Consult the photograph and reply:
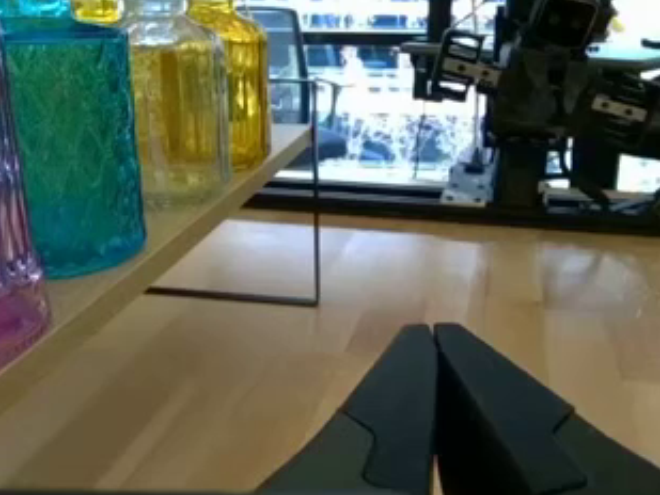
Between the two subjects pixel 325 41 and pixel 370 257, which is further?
pixel 325 41

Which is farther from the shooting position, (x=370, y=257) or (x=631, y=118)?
(x=370, y=257)

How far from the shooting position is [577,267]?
623 millimetres

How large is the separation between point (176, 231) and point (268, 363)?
0.173 metres

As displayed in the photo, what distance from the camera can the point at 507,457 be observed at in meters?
0.066

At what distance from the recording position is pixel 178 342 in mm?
505

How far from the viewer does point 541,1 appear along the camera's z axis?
0.527 metres

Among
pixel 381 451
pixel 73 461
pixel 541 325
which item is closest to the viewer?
pixel 381 451

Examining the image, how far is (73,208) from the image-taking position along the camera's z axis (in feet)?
0.912

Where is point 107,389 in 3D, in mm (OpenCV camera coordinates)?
(-141, 90, 448)

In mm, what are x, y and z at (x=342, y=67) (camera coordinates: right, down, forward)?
(37, -487, 1859)

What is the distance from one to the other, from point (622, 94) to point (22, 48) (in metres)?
0.477

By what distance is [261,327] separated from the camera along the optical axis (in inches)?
20.63

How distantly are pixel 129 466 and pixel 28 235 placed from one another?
0.178 meters

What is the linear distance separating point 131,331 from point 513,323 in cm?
28.7

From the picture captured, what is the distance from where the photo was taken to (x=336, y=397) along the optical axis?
1.426 ft

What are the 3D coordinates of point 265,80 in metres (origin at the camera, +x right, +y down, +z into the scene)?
(-0.042, -0.111, 0.460)

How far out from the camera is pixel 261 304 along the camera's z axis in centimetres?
56.0

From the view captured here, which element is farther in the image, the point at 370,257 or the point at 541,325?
the point at 370,257

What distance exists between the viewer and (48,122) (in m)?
0.265

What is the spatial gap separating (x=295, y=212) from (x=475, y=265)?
0.233 meters

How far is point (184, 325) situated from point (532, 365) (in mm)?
256

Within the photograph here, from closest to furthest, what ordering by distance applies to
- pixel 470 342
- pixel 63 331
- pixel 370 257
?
pixel 470 342, pixel 63 331, pixel 370 257
